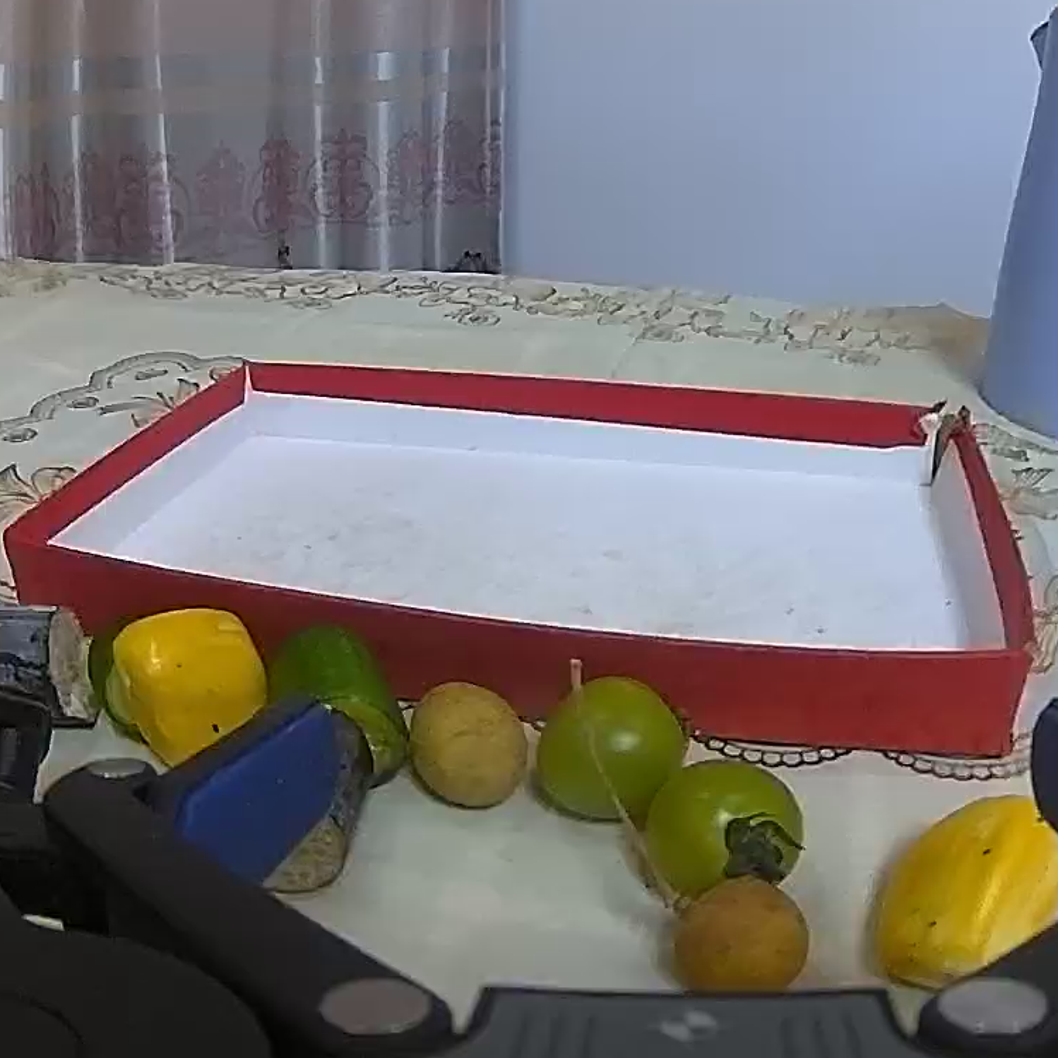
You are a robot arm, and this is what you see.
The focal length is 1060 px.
1. Which way should the yellow fruit seen at (971, 887) be pushed to move it toward the middle of the photo, right or left?
left
2. If this photo were mirrored left to right, would the yellow fruit seen at (971, 887) end up on the right half?
no
